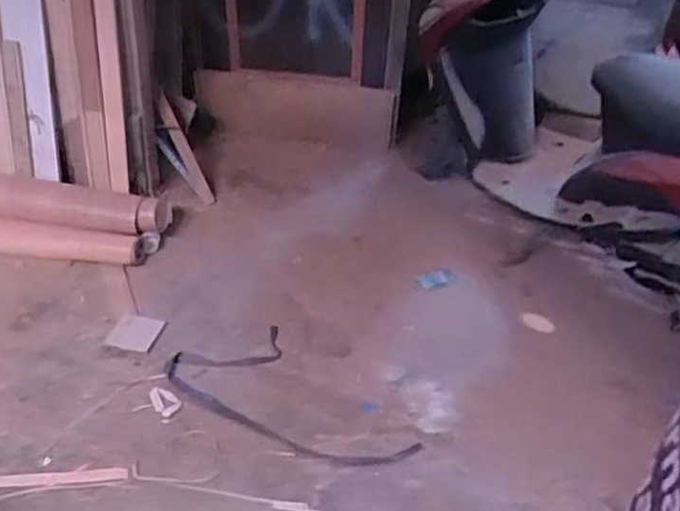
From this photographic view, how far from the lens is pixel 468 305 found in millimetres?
2138

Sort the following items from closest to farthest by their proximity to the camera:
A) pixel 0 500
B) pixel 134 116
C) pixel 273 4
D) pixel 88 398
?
pixel 0 500
pixel 88 398
pixel 134 116
pixel 273 4

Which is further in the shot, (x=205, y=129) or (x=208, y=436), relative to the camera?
(x=205, y=129)

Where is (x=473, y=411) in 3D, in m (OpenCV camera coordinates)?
(0.352, 0.413, 1.814)

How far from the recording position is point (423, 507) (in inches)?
62.46

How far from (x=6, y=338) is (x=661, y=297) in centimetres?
187.1

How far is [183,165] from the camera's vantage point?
2.649 m

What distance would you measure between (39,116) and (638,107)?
185.4 centimetres

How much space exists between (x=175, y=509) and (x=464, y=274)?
3.867 feet

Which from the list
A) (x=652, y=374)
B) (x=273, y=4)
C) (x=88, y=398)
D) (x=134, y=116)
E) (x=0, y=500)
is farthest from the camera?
(x=273, y=4)

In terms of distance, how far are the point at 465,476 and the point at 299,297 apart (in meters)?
0.714

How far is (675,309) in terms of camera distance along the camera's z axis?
1.996 m

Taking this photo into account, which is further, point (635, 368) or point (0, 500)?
point (635, 368)

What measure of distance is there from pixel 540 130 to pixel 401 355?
100.2 cm

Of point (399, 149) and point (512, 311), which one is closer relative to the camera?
point (512, 311)

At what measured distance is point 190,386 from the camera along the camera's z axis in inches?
70.79

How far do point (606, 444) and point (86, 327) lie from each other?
1.457 m

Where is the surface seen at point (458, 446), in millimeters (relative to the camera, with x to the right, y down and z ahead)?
(299, 484, 1731)

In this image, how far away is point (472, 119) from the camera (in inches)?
90.37

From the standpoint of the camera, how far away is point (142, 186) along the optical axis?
2445 millimetres

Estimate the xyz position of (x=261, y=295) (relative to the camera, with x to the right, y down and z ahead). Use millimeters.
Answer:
(-235, 120, 2059)

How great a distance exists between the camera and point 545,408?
1.867m

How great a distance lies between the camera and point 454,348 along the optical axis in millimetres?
1966
